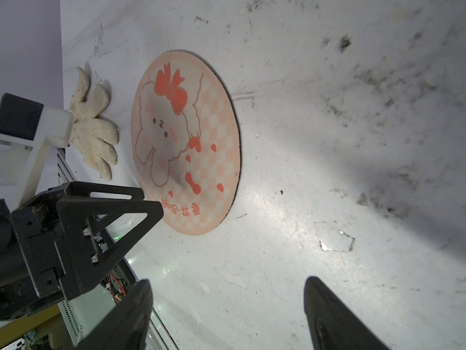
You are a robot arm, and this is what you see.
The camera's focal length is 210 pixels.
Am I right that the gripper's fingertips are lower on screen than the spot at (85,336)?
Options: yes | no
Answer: no
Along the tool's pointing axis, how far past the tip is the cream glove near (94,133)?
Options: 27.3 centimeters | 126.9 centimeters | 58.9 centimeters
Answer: 27.3 centimeters
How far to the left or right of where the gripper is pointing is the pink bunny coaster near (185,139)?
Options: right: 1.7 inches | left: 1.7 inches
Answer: left: 1.7 inches
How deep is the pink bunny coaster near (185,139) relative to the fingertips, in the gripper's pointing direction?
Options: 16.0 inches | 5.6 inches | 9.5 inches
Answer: 5.6 inches
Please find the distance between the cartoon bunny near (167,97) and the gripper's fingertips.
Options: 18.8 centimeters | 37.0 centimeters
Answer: 18.8 centimeters
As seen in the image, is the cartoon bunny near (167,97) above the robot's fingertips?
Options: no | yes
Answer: yes
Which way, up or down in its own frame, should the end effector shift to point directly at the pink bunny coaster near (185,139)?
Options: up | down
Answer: up
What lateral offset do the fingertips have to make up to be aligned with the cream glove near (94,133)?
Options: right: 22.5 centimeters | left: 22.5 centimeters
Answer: left: 22.5 centimeters
